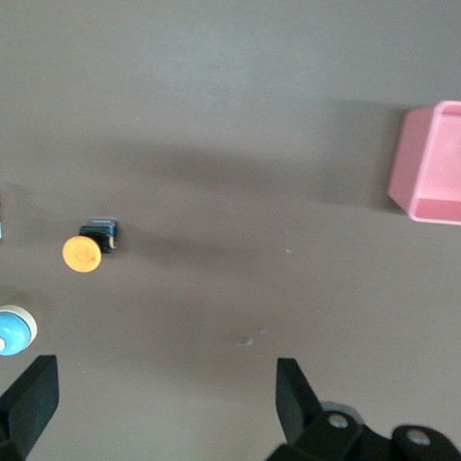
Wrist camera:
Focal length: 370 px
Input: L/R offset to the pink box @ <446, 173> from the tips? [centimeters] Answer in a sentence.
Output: The left-right offset of the pink box @ <446, 173> with respect to the end effector is 28.8 cm right.
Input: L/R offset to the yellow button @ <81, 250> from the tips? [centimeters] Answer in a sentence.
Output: The left-right offset of the yellow button @ <81, 250> with respect to the end effector is 10.3 cm left.
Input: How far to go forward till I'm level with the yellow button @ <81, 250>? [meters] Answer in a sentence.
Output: The approach depth from the fingertips to the yellow button @ <81, 250> is about 0.217 m.
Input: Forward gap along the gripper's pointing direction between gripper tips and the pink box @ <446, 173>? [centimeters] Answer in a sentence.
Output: The forward distance from the fingertips along the gripper's axis to the pink box @ <446, 173> is 25.0 cm.
